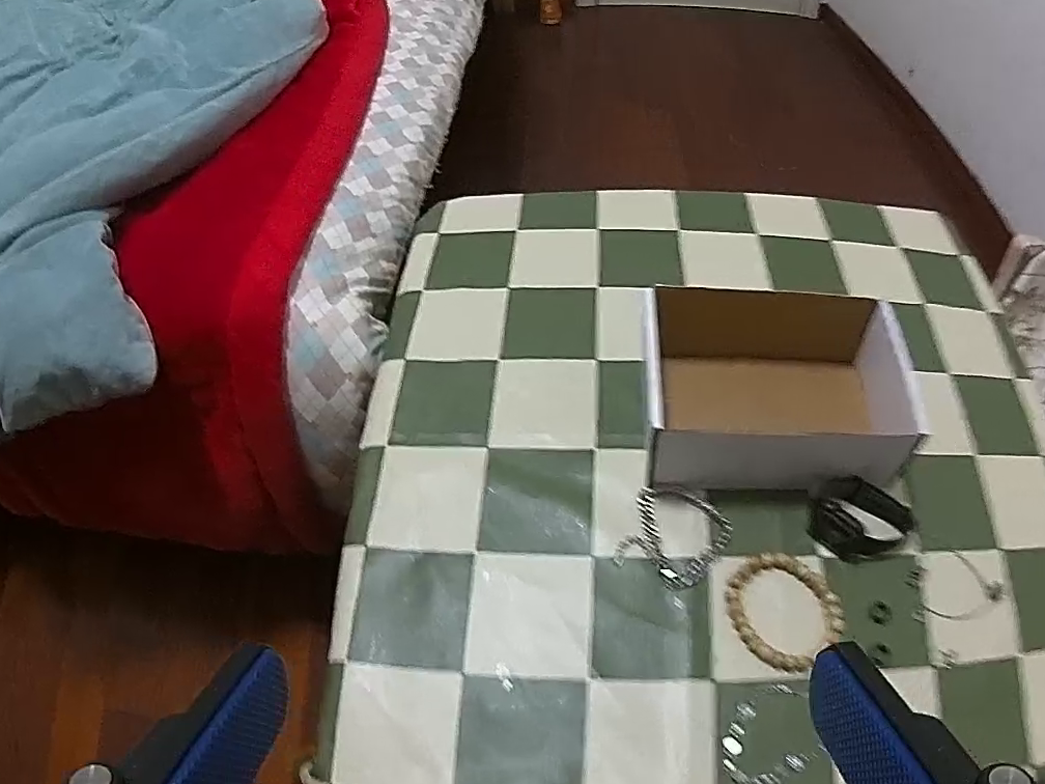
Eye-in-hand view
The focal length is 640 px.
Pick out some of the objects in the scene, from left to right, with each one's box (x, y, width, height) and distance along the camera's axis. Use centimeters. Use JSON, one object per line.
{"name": "silver chain bracelet", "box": [615, 487, 118, 103], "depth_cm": 39.3}
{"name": "open cardboard box", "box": [645, 288, 283, 203], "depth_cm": 46.1}
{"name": "black watch", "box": [808, 476, 106, 85], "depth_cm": 38.1}

